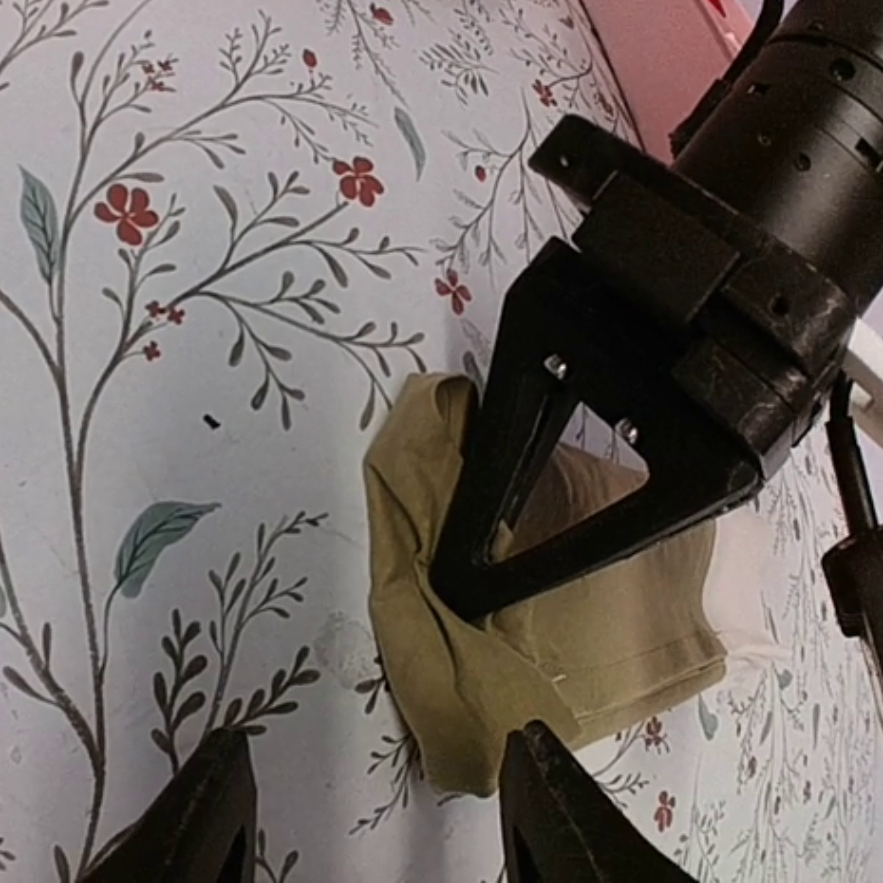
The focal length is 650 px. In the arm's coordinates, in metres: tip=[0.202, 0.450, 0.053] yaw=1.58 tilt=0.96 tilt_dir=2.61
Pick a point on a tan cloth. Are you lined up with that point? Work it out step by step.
Tan cloth: pixel (608, 650)
Where the gripper would land, going straight down: (256, 725)
Offset right in the image ≈ 0.113 m
Offset up in the image ≈ 0.012 m
Image right, in the arm's axes = (cos(yaw), sin(yaw)) = (cos(1.58), sin(1.58)) = (-0.009, 1.000)
Image up, in the arm's axes = (-sin(yaw), cos(yaw)) = (-1.000, -0.009)
Move = offset right · image right + offset up · image up = 0.113 · (-0.009, 1.000) + 0.012 · (-1.000, -0.009) = (-0.013, 0.113) m
Target = tip + move = (0.202, 0.450) + (-0.013, 0.113) = (0.189, 0.563) m
Distance to move = √((-0.013)² + 0.113²) = 0.114 m
Lined up (within 0.02 m)? 0.114 ≥ 0.02, so no
